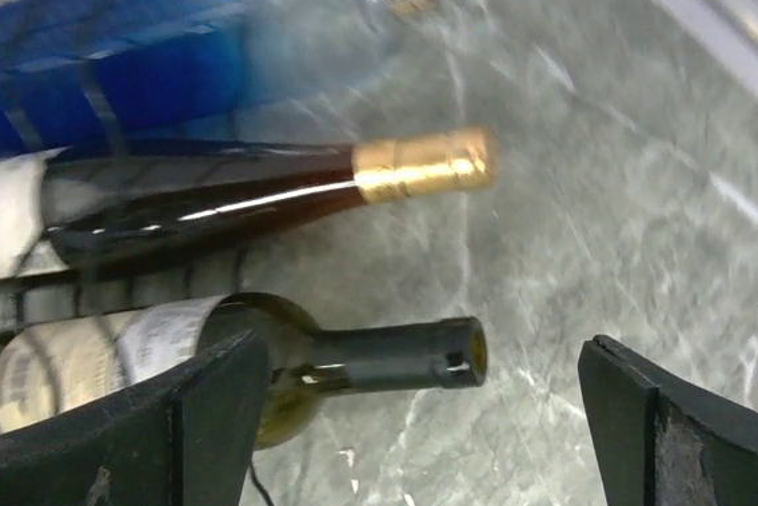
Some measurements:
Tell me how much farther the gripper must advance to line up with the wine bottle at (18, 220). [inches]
4.7 inches in the pointing direction.
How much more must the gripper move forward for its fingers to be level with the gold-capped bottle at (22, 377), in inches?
About 2.3 inches.
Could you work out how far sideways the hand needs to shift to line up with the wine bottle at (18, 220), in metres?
0.205 metres left.
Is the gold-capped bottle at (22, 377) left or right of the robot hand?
Easy: left.
